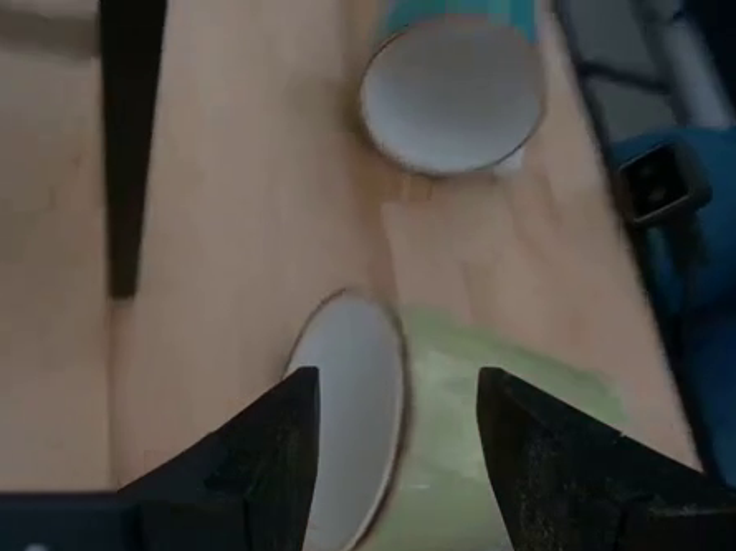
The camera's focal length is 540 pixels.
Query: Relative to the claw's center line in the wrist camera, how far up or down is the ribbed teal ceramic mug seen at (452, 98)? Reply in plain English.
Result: The up/down move of the end effector in its own frame that lines it up with the ribbed teal ceramic mug seen at (452, 98) is 2.4 inches up.
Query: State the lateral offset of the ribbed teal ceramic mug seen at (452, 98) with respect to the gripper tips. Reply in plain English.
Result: I need to move sideways to line up with the ribbed teal ceramic mug seen at (452, 98), and the move is 1.5 inches right.
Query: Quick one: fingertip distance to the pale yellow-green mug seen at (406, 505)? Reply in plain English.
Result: From the fingertips, the distance to the pale yellow-green mug seen at (406, 505) comes to 2.8 inches.
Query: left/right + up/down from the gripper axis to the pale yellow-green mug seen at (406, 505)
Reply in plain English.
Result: Aligning the claw with the pale yellow-green mug seen at (406, 505) in the gripper frame takes 0.2 inches right and 2.4 inches down.
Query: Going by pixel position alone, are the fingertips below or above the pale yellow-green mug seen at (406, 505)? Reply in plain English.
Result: The fingertips appear above the pale yellow-green mug seen at (406, 505) in the 2D image.
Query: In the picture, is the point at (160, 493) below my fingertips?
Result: Yes.
